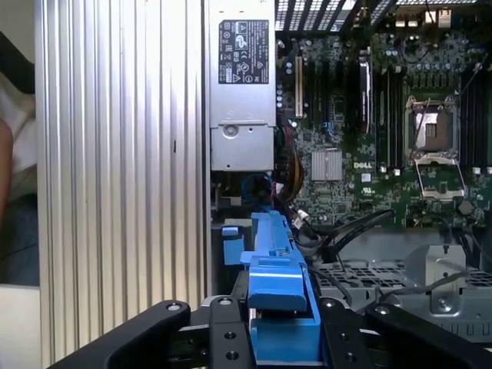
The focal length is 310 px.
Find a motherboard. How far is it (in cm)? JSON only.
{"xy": [402, 146], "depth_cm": 43.7}
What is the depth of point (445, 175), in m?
0.442
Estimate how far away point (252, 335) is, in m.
0.104
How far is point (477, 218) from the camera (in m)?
0.441
